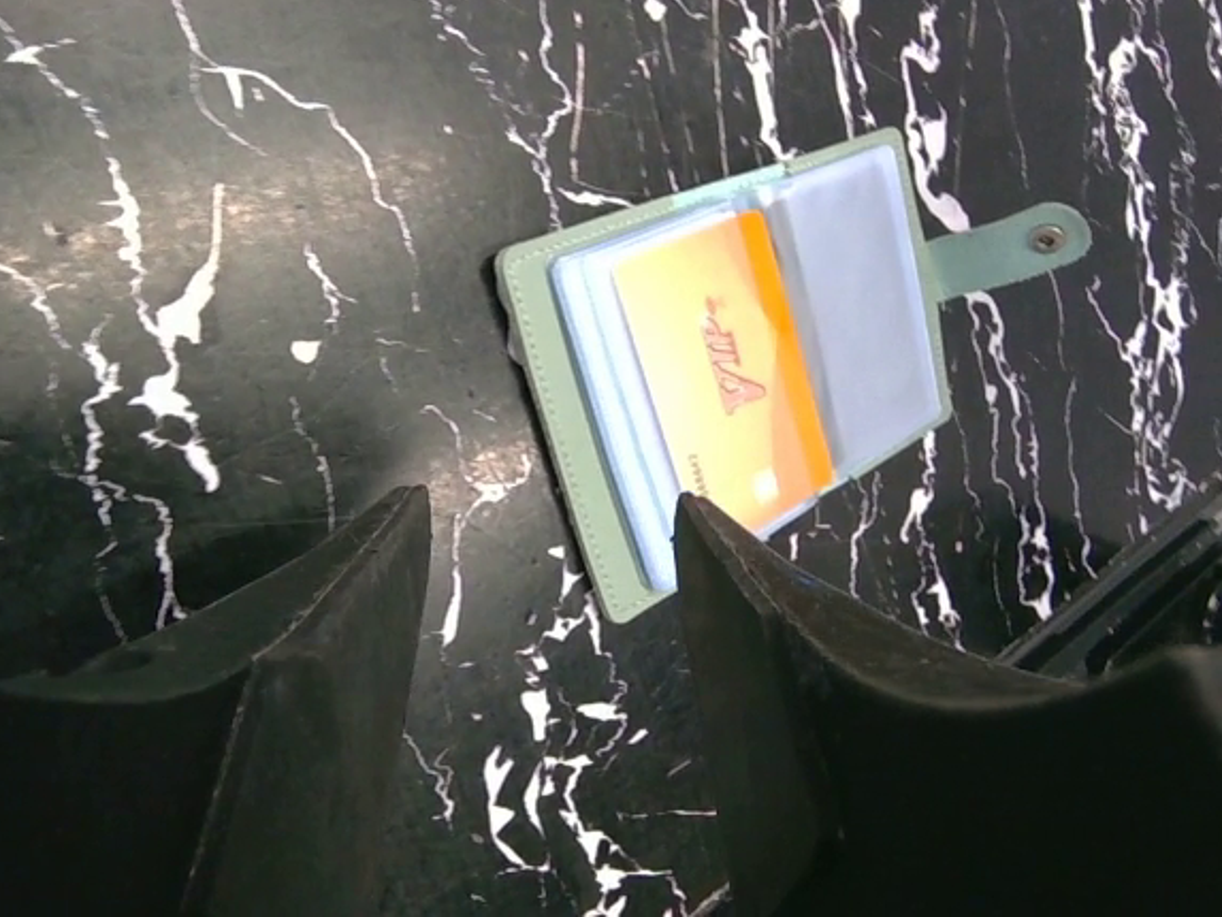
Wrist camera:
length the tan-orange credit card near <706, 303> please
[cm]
8.6 centimeters.
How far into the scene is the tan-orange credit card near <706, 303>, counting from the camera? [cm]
23.0 centimeters.
